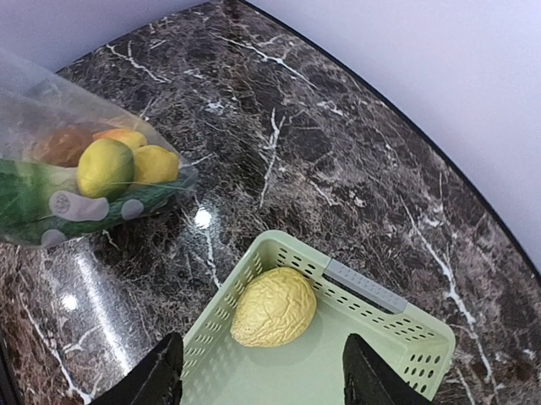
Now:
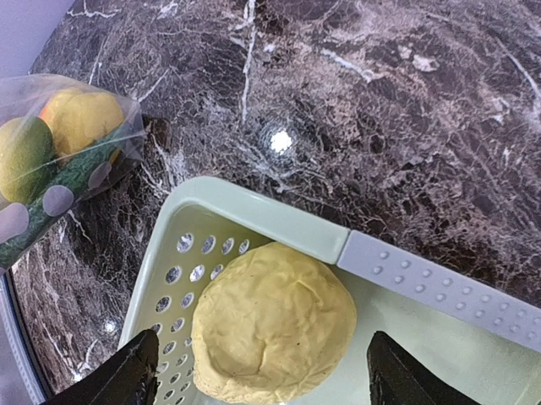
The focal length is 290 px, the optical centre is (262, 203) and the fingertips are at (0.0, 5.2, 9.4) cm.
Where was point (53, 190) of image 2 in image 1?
[133, 202]
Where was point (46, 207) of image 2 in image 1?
[124, 210]
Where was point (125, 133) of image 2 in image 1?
[184, 186]
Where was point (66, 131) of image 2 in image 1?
[143, 165]
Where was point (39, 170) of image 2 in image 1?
[124, 184]
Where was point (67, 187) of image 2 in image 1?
[142, 204]
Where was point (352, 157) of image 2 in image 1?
[315, 240]
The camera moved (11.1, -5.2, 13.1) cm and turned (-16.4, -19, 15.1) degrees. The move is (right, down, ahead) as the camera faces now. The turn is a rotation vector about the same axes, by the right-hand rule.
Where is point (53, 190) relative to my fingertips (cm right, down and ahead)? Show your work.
Match in image 1: (133, 202)
Lens distortion: too large to triangulate
Depth by eye ≈ 17.9 cm
Right of the camera ≈ -15.7 cm
Down from the camera ≈ -1.0 cm
From the fingertips = (right, down, depth) - fingertips = (-15.7, -1.0, 17.9) - (0.0, 5.2, 9.4) = (-15.7, -6.2, 8.5) cm
Between the fingers? no
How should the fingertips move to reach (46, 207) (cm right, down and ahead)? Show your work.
Match in image 1: (124, 210)
Lens distortion: too large to triangulate
Depth by eye ≈ 17.7 cm
Right of the camera ≈ -16.3 cm
Down from the camera ≈ 0.3 cm
From the fingertips = (right, down, depth) - fingertips = (-16.3, 0.3, 17.7) - (0.0, 5.2, 9.4) = (-16.3, -4.9, 8.3) cm
Between the fingers? no
